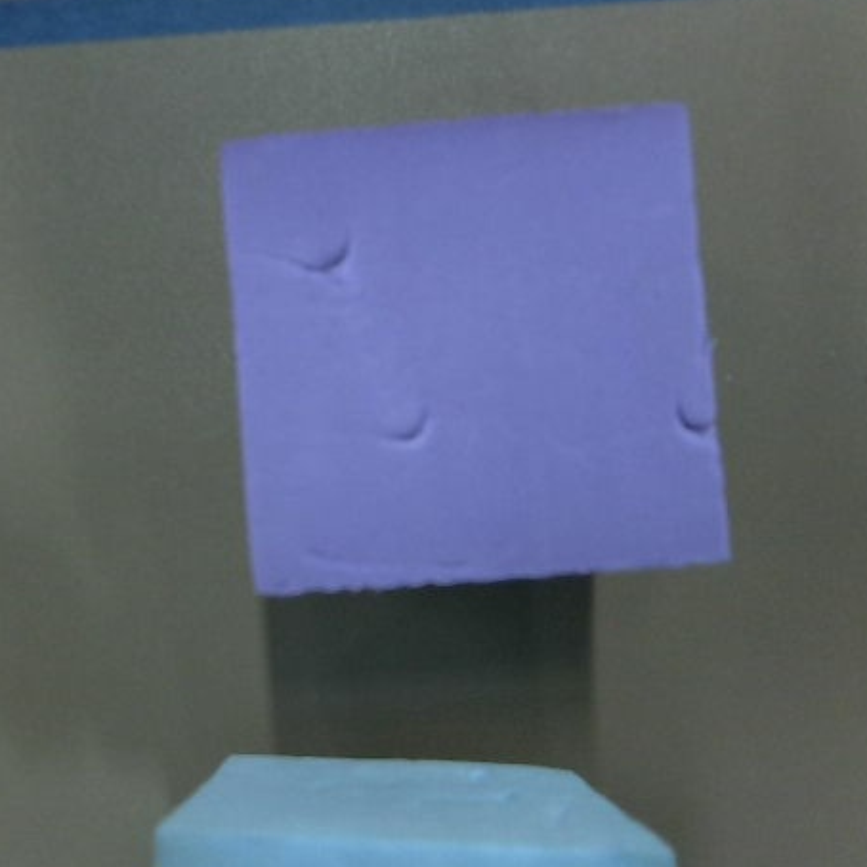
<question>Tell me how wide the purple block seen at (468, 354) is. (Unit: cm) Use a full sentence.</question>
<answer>Width-wise, the purple block seen at (468, 354) comes in at 6.0 centimeters.</answer>
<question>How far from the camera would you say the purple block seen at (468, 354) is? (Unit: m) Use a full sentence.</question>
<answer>From the lens, the purple block seen at (468, 354) is about 0.113 meters away.</answer>
